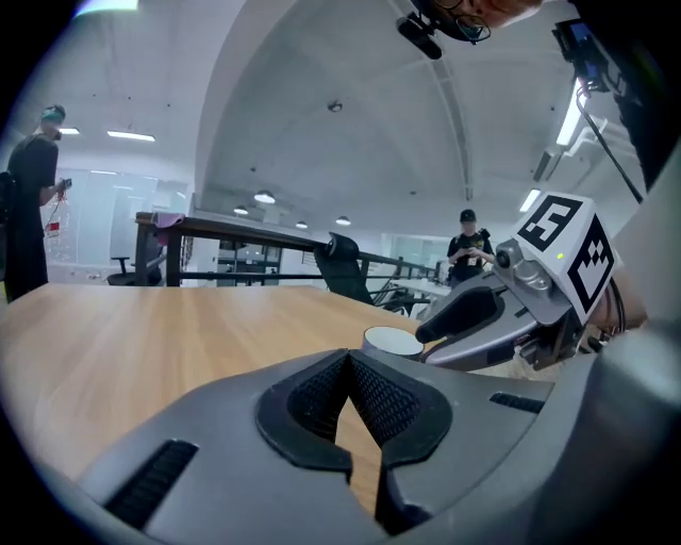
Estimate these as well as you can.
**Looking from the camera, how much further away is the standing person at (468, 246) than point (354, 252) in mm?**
About 493 mm.

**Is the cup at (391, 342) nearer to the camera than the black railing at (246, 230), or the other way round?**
The cup.

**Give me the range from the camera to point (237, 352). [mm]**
About 227 mm.

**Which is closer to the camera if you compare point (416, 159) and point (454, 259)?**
Point (454, 259).

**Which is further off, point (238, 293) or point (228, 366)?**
Point (238, 293).

